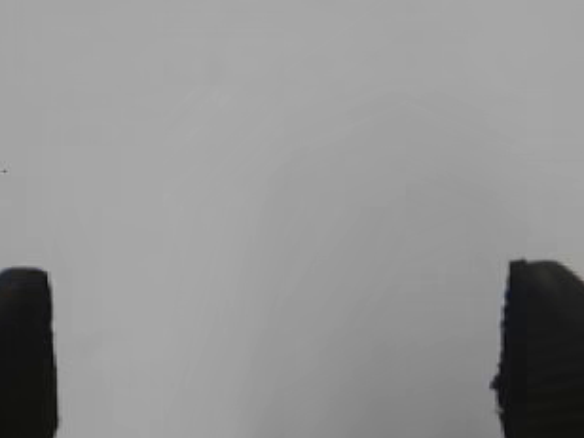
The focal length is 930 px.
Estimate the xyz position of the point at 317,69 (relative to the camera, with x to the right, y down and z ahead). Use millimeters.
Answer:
(12, -72, 445)

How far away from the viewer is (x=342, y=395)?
36.3 centimetres

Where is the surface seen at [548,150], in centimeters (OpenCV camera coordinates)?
(11.6, -3.1, 42.0)

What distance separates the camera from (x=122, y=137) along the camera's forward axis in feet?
1.394

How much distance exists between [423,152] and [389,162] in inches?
0.66

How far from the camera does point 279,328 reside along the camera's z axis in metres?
0.377

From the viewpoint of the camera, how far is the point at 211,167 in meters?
0.416

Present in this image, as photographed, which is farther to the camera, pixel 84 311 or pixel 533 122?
pixel 533 122

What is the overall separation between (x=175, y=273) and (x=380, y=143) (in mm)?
111

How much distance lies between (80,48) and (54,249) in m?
0.112

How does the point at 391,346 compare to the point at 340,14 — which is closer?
the point at 391,346

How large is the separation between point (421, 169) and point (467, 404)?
10.7 cm

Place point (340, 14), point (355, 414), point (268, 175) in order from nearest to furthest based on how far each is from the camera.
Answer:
point (355, 414) < point (268, 175) < point (340, 14)

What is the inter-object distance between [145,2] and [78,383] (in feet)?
0.661

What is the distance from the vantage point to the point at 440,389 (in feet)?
1.194

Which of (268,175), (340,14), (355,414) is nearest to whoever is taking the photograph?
(355,414)

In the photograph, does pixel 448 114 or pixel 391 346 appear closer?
pixel 391 346

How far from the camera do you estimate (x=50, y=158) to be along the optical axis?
419mm

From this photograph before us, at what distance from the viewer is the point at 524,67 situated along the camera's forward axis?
44.5 centimetres

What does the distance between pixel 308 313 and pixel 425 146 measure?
9.8 centimetres

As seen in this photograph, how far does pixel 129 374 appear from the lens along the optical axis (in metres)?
0.367

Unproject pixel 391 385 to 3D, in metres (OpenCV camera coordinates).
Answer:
(0.038, 0.064, 0.365)

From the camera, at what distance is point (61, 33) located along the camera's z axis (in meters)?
0.458
